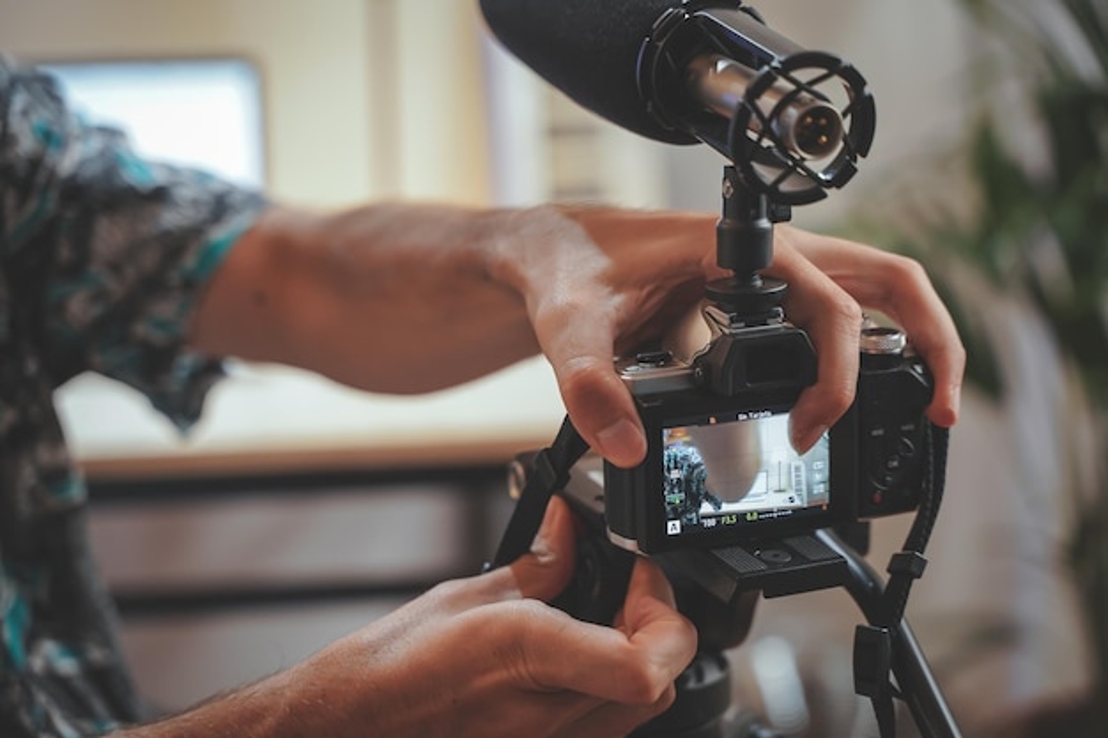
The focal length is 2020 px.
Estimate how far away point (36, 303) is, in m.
1.099
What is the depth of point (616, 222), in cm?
86.9
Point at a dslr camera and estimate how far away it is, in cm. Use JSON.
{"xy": [753, 448], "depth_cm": 75.4}
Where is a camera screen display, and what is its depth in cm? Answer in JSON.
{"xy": [740, 473], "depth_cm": 75.5}
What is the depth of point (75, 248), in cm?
110.1
